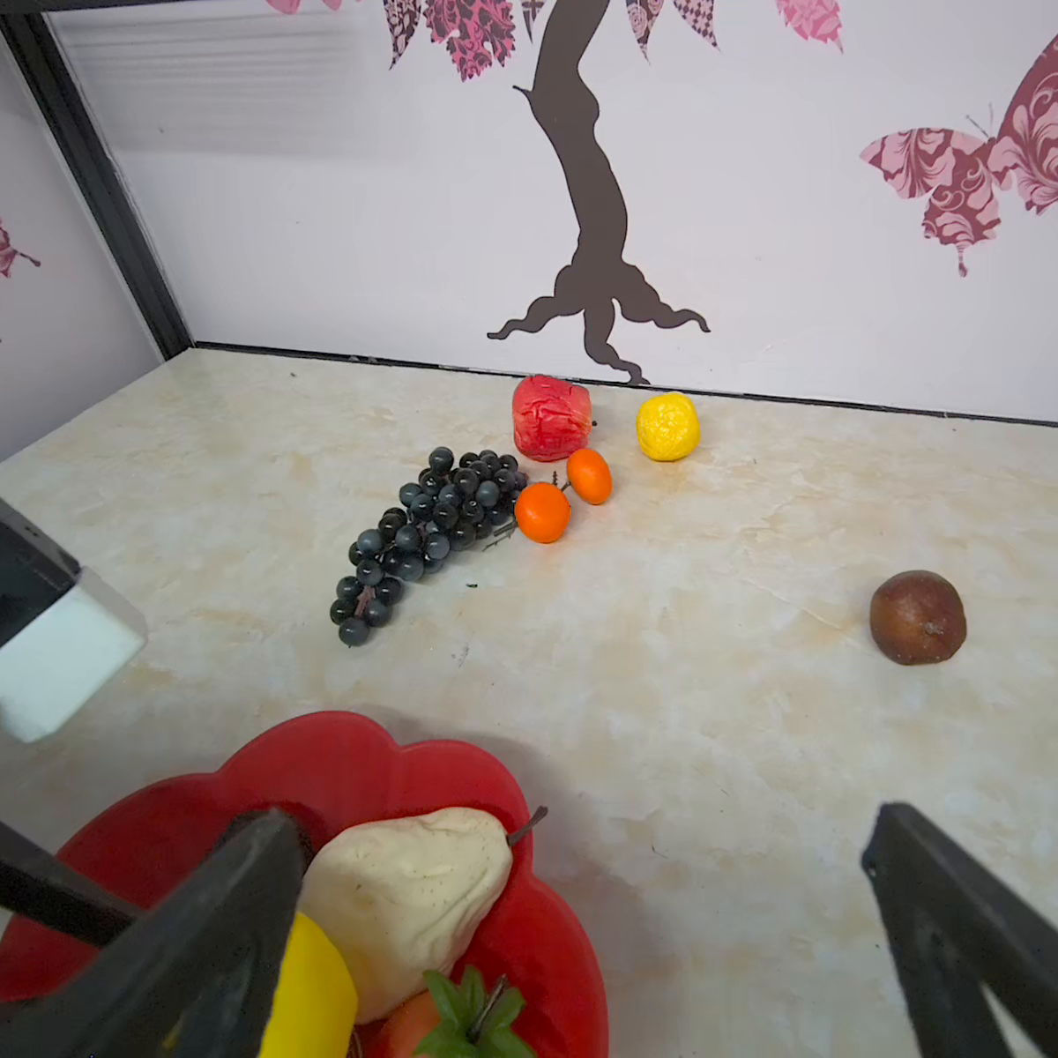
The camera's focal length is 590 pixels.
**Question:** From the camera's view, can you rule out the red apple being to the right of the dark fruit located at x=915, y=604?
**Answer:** Yes.

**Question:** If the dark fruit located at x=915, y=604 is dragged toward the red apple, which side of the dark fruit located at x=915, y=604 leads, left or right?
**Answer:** Left.

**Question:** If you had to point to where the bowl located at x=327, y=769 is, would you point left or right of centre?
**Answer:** Left.

